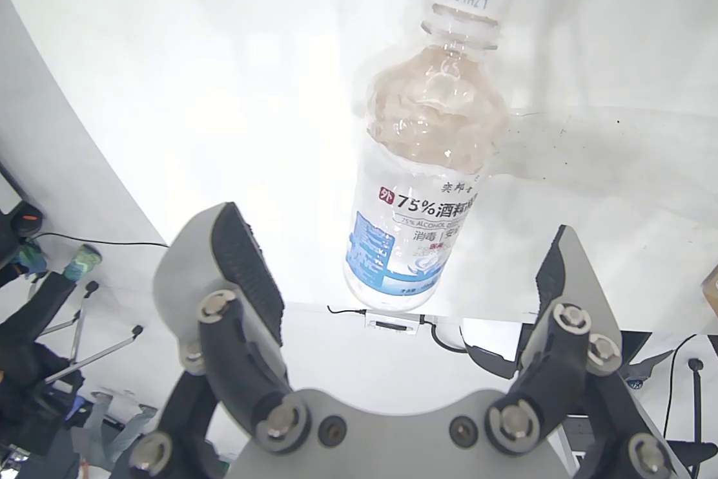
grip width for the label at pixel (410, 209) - 2.1 inches
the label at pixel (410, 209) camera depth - 5.6 inches
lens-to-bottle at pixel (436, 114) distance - 4.9 inches
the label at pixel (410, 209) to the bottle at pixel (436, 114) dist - 1.7 inches
